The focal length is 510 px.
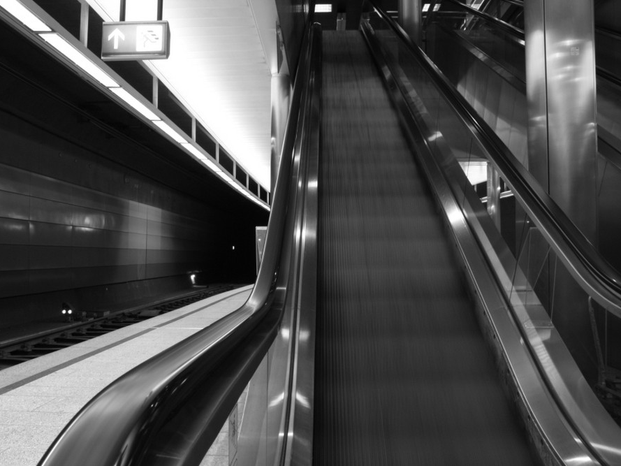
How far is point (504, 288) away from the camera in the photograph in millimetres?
3219

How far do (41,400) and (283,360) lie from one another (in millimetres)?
2595

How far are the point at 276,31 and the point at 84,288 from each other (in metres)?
6.86

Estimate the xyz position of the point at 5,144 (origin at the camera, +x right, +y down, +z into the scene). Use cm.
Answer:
(-504, -147, 835)

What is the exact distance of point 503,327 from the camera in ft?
9.62

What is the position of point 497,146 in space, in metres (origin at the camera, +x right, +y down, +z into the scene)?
(1.33, -0.62, 3.71)

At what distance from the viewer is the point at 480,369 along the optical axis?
2875 millimetres

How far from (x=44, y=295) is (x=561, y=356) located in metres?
9.30

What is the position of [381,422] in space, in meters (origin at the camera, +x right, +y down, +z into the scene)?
(0.35, 0.94, 2.55)

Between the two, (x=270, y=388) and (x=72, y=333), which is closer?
(x=270, y=388)

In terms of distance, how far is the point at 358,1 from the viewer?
23.7 metres

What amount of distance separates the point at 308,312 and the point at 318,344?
20cm

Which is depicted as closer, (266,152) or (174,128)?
(174,128)

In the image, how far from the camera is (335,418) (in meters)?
2.55

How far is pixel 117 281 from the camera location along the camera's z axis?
12.8 metres

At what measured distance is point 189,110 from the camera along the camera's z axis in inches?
489

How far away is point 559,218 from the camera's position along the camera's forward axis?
9.24 feet

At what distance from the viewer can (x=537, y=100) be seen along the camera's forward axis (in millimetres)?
4364

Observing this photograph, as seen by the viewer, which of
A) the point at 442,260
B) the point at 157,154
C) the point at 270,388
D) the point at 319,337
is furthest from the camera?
the point at 157,154

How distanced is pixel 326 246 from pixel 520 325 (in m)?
1.72

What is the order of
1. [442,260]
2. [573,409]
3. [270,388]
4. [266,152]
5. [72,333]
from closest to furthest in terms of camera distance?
[270,388]
[573,409]
[442,260]
[72,333]
[266,152]

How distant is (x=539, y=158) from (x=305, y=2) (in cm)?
1160

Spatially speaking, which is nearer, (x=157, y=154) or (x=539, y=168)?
(x=539, y=168)
